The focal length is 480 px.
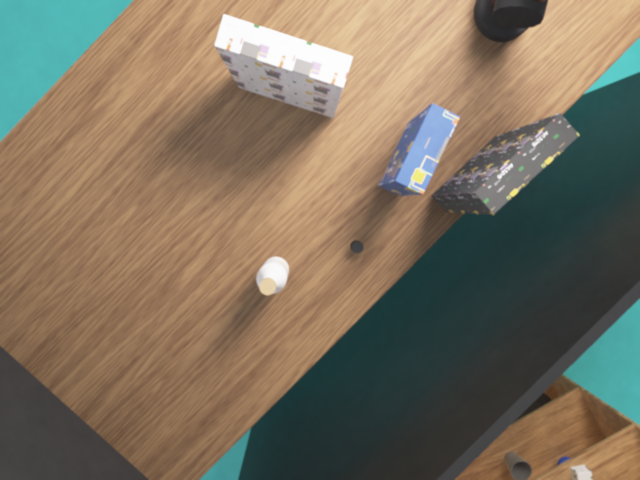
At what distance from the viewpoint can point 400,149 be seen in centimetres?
101.4

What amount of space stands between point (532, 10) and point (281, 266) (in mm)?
699

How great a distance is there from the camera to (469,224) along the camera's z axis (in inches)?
63.72

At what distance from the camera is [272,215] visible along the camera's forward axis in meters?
1.098

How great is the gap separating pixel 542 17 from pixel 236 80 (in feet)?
2.044

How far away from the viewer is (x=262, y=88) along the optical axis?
3.298ft

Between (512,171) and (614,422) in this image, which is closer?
(512,171)

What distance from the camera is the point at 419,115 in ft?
3.161

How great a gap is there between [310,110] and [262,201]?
23.0 centimetres

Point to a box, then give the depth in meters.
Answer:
[419, 151], 0.885 meters

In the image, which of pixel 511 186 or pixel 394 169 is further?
pixel 394 169

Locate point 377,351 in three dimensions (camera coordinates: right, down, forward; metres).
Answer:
(0.163, 0.318, 1.371)

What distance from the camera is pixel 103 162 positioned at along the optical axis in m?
1.080

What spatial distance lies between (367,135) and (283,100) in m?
0.203

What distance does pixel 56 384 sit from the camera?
1114mm

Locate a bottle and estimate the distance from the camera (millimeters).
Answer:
(273, 276), 916 millimeters

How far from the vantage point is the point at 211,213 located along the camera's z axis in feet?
3.591

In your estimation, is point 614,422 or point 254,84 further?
point 614,422

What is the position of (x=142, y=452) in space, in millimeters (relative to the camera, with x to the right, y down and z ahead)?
(-418, 498, 1131)
